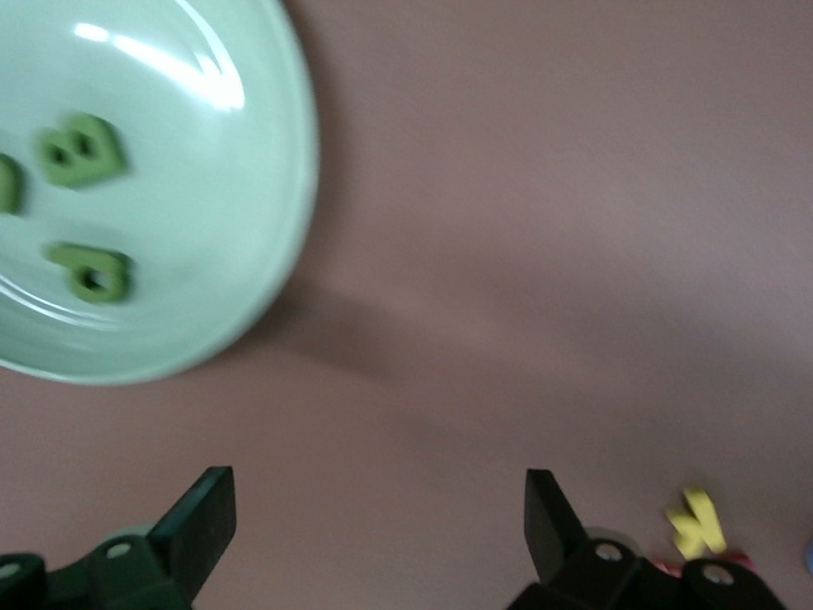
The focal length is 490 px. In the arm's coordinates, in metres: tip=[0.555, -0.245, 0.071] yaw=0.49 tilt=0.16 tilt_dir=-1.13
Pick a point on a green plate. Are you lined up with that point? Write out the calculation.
Green plate: pixel (159, 151)
Going straight down, the gripper lands at: (390, 398)
Offset right in the image ≈ -0.093 m
Offset up in the image ≈ 0.117 m
Image right, in the arm's axes = (cos(yaw), sin(yaw)) = (cos(0.49), sin(0.49)) = (0.882, 0.471)
Image up, in the arm's axes = (-sin(yaw), cos(yaw)) = (-0.471, 0.882)
Move = offset right · image right + offset up · image up = -0.093 · (0.882, 0.471) + 0.117 · (-0.471, 0.882) = (-0.137, 0.059) m
New position = tip + move = (0.555, -0.245) + (-0.137, 0.059) = (0.418, -0.186) m
Length of the move = √((-0.137)² + 0.059²) = 0.149 m
Lined up (within 0.02 m)? 0.149 ≥ 0.02, so no
